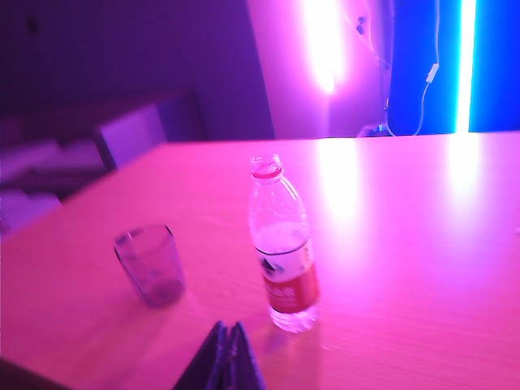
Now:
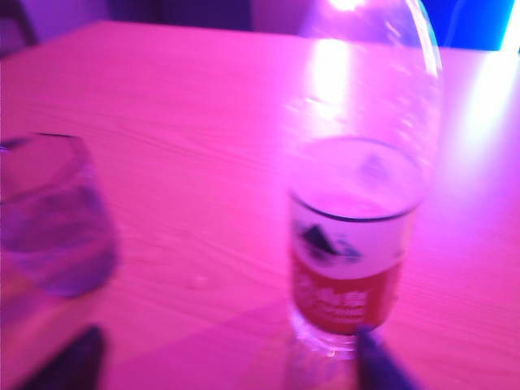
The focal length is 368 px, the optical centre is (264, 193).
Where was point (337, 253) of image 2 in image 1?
[274, 269]
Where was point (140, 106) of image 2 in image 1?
[193, 199]
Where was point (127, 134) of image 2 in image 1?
[185, 219]
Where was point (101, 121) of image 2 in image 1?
[169, 211]
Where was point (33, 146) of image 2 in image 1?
[146, 232]
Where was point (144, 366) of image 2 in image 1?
[199, 337]
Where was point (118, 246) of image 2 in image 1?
[184, 283]
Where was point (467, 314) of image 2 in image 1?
[367, 308]
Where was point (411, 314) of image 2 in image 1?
[337, 309]
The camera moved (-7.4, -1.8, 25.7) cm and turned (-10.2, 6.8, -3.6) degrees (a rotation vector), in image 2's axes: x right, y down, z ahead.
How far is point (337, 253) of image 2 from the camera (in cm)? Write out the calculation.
Same point in image 1: (274, 269)
Lens distortion: small
With the camera's turn undone = (274, 269) rotated by (10.2, -6.8, 3.6) degrees = (228, 202)
Parallax in x = 228 - 337 = -109 px
Pixels from centre = 228 - 264 = -36 px
Depth = (focal length * move right - pixels from centre * move ahead) / parallax = (368 * (-7.4) - (-36) * 25.7) / (-109) = (-2723.2 - (-925.2)) / (-109) = -1798 / (-109) = 16.5 cm
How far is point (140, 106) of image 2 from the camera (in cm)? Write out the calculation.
Same point in image 1: (193, 199)
Lens distortion: small
With the camera's turn undone = (193, 199) rotated by (10.2, -6.8, 3.6) degrees = (147, 126)
Parallax in y = 126 - 106 = 20 px
Pixels from centre = 126 - 193 = -67 px
Depth = (focal length * move down - pixels from centre * move ahead) / parallax = (368 * (-1.8) - (-67) * 25.7) / 20 = (-662.4 - (-1721.9)) / 20 = 1059.5 / 20 = 53.0 cm
